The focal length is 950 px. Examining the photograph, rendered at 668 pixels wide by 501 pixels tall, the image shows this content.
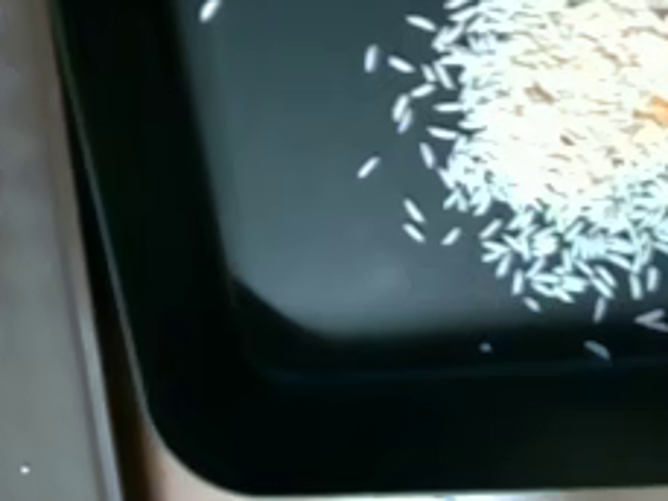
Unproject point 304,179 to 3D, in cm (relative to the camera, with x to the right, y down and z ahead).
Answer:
(-0.7, -1.8, 23.7)

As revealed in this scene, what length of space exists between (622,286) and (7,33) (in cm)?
16.7

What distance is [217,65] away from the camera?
0.760ft

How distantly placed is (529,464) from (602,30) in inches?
3.81

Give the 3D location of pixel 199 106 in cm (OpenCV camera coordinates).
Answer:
(-3.3, -3.6, 23.6)

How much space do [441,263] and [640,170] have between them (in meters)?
0.053

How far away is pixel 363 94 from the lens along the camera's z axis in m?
0.226

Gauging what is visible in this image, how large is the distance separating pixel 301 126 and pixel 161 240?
0.143 feet

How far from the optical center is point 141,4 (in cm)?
22.2

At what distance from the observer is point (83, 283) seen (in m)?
0.257

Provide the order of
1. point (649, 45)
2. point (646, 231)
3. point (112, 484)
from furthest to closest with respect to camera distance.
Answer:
point (112, 484)
point (646, 231)
point (649, 45)

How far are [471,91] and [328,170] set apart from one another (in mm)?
41

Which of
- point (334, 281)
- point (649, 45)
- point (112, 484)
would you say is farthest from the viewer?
point (112, 484)

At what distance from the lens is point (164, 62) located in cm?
22.9

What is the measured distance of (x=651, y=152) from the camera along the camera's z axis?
21.3cm

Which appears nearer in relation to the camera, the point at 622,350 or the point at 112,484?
the point at 622,350

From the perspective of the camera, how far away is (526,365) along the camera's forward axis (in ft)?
0.789

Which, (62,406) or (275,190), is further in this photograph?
(62,406)

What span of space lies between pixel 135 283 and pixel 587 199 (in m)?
0.106

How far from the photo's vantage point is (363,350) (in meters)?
0.249

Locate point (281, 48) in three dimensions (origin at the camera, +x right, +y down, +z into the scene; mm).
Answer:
(-13, -49, 227)

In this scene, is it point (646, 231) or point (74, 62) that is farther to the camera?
point (646, 231)

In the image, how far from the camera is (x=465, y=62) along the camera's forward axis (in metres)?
0.217
